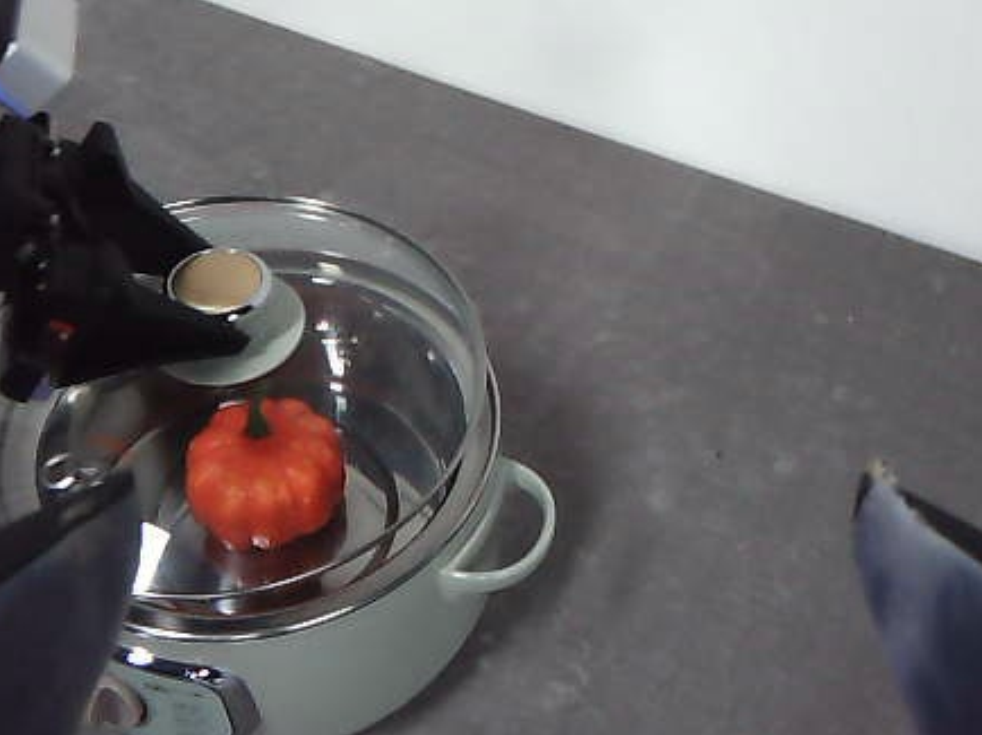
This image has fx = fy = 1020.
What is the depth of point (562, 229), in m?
0.819
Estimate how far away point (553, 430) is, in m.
0.674
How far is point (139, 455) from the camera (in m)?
0.579
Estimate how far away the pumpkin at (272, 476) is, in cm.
51.3
